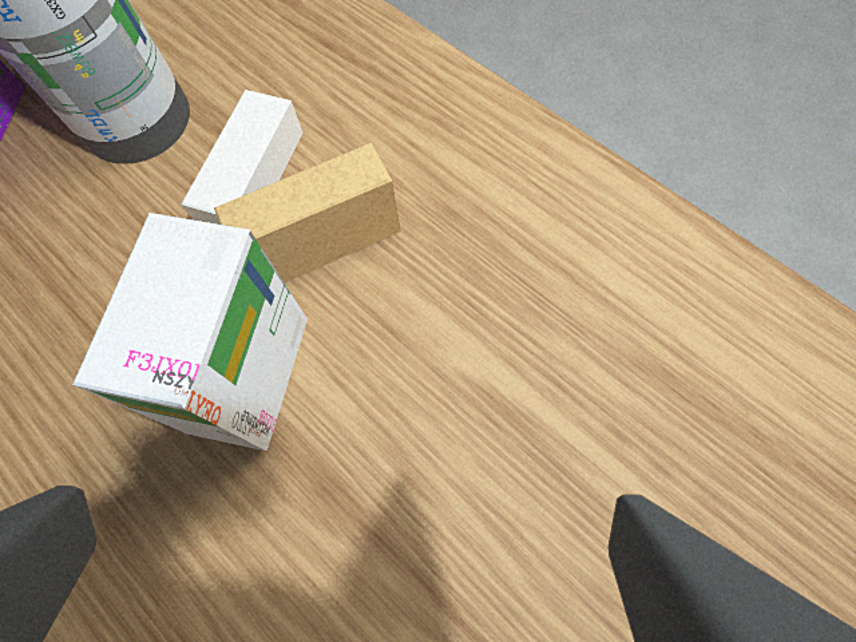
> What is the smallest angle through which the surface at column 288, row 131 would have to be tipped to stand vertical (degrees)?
0 deg.
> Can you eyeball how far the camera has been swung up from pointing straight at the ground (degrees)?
22 deg.
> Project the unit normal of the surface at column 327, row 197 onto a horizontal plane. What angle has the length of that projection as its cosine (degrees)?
88 deg.
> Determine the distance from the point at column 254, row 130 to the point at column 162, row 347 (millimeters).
117 mm.
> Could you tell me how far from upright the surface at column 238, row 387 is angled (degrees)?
0 deg.
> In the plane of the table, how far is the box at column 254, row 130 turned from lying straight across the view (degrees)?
72 deg.
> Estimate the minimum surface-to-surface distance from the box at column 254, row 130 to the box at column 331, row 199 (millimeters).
5 mm.
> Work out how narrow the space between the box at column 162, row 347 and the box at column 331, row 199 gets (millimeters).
8 mm.
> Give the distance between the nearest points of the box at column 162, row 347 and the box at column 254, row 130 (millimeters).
27 mm.
